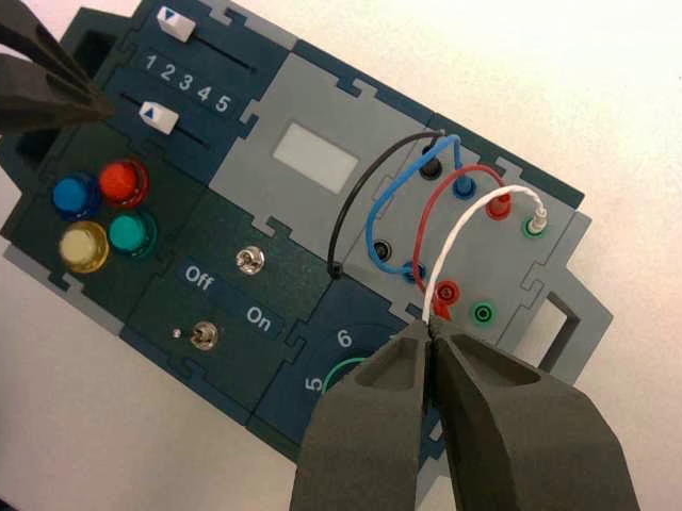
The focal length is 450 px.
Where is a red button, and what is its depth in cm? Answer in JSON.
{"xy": [124, 176], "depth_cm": 27.8}
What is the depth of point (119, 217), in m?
0.276
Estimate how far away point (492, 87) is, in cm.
35.3
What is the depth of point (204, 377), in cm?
27.2
